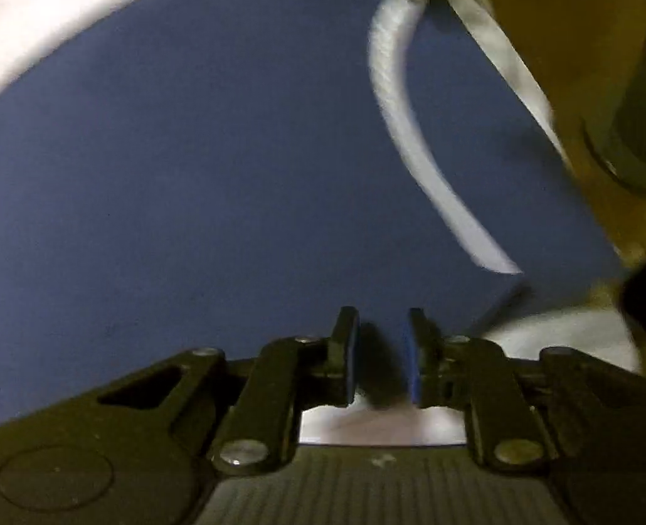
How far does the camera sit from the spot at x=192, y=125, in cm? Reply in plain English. Approximately 24.0 centimetres.
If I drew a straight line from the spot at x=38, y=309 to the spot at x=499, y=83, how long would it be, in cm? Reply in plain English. I get 27.5 centimetres.
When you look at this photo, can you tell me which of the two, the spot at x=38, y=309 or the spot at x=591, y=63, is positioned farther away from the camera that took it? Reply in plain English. The spot at x=591, y=63 is the more distant one.
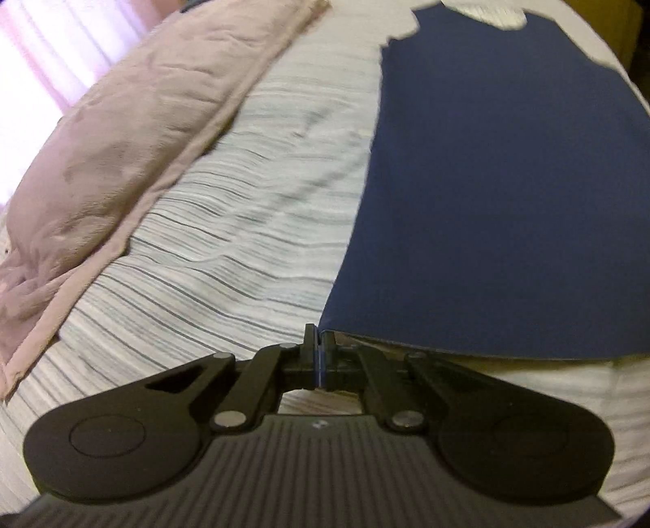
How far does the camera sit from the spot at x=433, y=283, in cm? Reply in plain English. Approximately 17.2 centimetres.
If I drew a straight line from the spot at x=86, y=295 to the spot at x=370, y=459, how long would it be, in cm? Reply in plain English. I get 22.7 centimetres.
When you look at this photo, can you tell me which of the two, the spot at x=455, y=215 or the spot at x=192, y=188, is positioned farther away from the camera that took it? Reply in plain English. The spot at x=192, y=188 is the more distant one.
